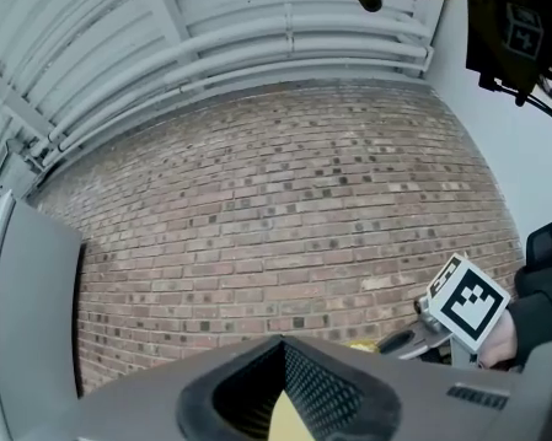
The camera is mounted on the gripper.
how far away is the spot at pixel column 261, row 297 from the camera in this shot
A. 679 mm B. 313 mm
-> A
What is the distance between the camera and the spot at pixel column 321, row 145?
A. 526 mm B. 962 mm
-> B
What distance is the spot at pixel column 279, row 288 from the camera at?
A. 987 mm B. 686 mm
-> B
